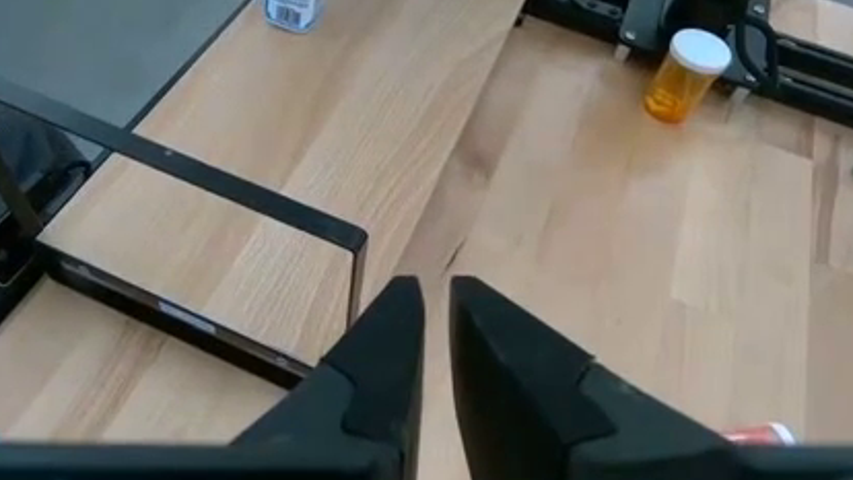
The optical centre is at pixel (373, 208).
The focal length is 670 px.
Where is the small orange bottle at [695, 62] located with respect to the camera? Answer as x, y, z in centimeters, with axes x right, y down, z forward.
(24.8, -10.7, 51.1)
